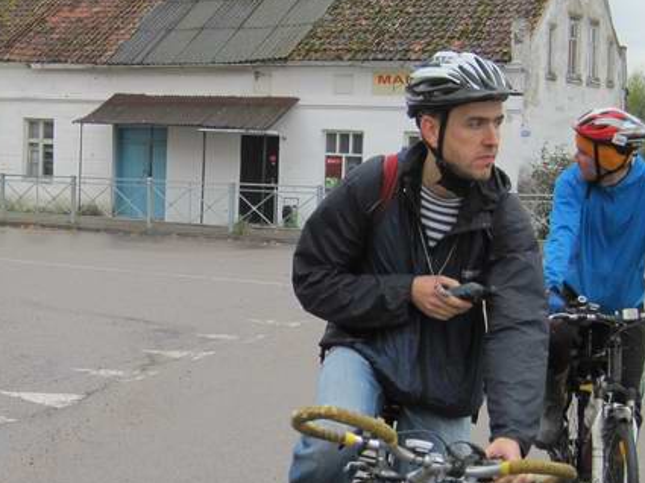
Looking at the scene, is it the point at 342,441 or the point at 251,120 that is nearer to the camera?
the point at 342,441

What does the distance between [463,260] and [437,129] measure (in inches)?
15.8

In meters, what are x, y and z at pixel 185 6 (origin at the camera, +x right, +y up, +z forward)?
(-3.59, 6.17, 31.57)

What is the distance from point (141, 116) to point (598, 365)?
81.0 ft

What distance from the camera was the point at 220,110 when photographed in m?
28.4

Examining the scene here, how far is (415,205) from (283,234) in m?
21.8

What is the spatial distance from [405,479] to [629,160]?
2.75 meters

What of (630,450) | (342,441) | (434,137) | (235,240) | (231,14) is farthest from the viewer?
(231,14)

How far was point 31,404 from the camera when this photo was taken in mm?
8069

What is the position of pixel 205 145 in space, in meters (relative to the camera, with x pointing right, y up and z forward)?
(-2.87, 2.37, 29.55)

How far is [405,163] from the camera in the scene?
11.5ft

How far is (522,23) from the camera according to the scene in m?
26.2

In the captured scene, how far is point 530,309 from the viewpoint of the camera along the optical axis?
11.3 feet

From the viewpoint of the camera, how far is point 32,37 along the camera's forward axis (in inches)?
1269

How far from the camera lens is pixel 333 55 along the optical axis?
27.4m

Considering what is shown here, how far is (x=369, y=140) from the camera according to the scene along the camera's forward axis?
27.3m

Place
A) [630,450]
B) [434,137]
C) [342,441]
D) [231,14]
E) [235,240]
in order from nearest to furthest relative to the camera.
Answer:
[342,441] < [434,137] < [630,450] < [235,240] < [231,14]

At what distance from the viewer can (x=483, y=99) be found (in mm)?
3312

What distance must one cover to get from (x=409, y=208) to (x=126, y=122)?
85.7 ft

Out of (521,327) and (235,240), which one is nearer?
(521,327)

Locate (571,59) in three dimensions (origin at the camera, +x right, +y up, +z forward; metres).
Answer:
(6.09, 4.45, 30.21)

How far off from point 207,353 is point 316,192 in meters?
16.9

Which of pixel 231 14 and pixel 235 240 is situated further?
pixel 231 14
